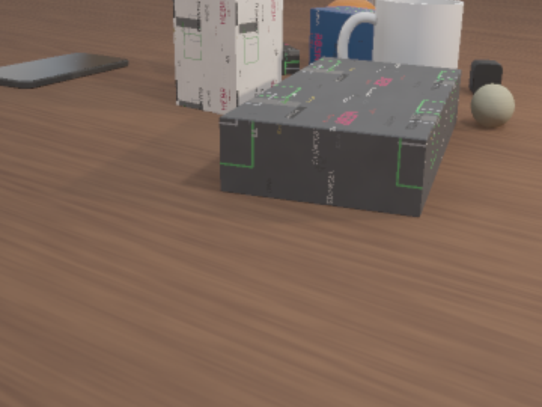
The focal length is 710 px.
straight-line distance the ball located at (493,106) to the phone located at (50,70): 466 millimetres
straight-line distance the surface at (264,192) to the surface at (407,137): 101 millimetres
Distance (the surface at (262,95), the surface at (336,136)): 98 millimetres
